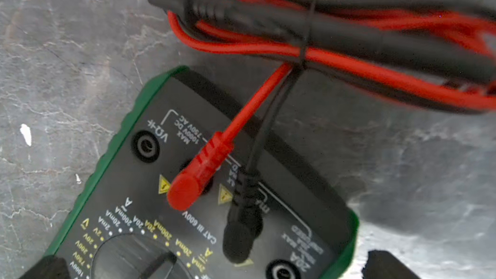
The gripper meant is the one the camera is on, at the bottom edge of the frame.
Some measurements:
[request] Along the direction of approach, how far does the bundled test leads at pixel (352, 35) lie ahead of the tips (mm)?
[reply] 11 mm
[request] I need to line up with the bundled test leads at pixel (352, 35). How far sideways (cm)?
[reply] right by 3.2 cm
